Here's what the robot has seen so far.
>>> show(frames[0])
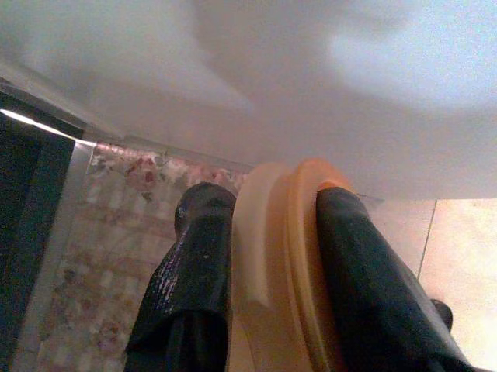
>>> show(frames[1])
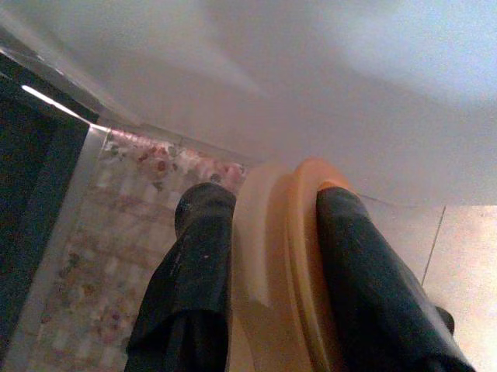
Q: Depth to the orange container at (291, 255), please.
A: 6.6 centimetres
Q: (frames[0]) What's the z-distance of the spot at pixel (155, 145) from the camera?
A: 65.7 centimetres
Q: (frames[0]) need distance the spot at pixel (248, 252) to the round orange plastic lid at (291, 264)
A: 1.0 centimetres
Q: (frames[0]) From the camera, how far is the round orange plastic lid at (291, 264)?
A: 6.6 centimetres
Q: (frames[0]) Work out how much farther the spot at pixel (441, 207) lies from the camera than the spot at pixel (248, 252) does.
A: 56.8 centimetres
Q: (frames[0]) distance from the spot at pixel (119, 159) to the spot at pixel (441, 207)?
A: 67.5 centimetres
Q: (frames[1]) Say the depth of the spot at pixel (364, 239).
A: 6.2 centimetres
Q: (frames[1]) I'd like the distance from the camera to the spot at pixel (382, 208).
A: 64.1 centimetres
